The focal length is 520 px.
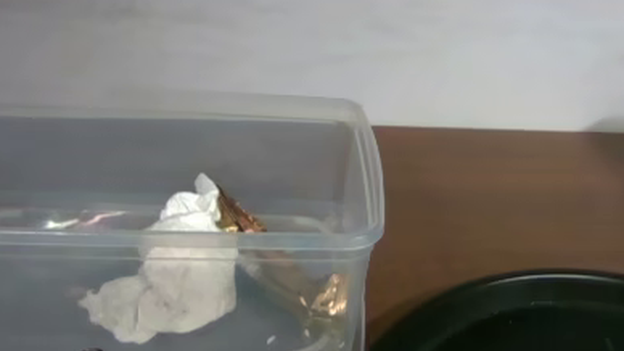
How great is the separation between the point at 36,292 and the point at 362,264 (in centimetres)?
15.3

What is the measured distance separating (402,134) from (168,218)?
342 mm

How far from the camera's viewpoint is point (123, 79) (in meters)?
0.597

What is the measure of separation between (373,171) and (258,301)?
0.101 m

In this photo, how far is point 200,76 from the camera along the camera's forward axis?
59.9 cm

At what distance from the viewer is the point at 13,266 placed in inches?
9.84

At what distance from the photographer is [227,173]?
43.3 cm

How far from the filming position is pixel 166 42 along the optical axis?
0.580m

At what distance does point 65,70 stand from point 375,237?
474 mm

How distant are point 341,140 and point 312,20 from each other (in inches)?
8.56

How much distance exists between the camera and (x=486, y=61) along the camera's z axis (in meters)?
0.599

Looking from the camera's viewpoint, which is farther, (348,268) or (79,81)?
(79,81)

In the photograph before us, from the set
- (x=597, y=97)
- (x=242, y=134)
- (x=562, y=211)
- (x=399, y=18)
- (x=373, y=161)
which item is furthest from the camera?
(x=597, y=97)

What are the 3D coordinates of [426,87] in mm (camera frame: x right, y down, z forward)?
(137, -104, 612)

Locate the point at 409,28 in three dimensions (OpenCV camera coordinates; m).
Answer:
(0.109, -0.164, 0.579)

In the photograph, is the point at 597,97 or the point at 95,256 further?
the point at 597,97

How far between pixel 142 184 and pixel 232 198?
0.072m

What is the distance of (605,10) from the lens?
57.4 centimetres

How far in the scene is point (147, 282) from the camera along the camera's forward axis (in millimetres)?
255

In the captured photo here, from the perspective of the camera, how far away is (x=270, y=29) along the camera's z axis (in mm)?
577

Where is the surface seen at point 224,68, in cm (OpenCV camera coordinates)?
(-9.5, -11.7, 59.4)

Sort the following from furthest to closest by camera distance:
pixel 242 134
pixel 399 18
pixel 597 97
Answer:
pixel 597 97 > pixel 399 18 > pixel 242 134

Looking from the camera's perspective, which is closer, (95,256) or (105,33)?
(95,256)
